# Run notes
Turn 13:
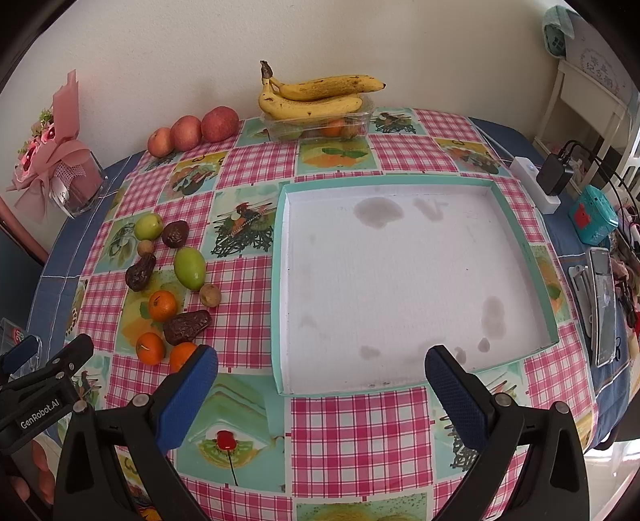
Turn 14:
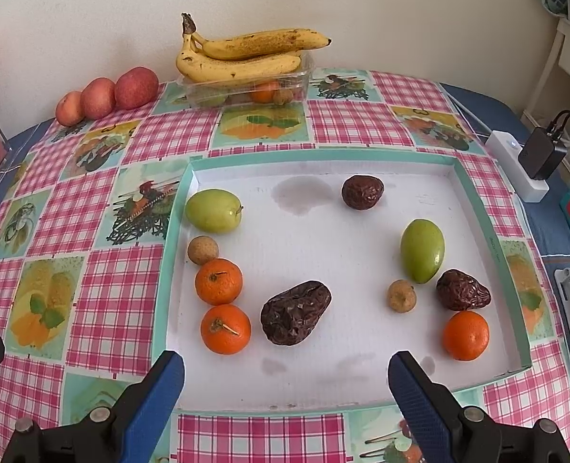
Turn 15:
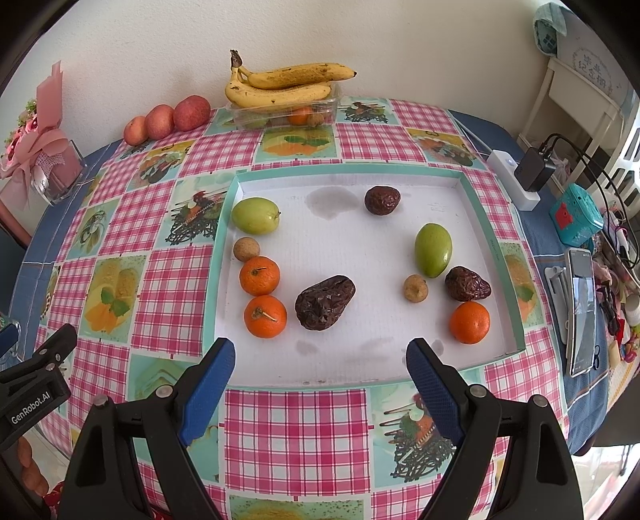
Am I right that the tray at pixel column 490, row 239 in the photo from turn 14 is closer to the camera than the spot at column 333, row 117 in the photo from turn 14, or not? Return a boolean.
true
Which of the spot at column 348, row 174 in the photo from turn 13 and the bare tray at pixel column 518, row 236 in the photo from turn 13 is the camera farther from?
the spot at column 348, row 174 in the photo from turn 13
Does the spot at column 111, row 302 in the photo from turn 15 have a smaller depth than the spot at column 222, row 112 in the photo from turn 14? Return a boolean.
true
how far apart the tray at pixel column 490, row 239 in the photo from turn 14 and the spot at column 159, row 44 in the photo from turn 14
0.590m
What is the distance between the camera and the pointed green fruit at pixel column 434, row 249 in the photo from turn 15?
0.213m
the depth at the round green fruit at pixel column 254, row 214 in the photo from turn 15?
0.233m
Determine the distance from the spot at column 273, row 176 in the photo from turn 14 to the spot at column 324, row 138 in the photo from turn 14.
0.085m
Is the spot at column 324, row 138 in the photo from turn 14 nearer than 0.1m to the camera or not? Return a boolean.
false
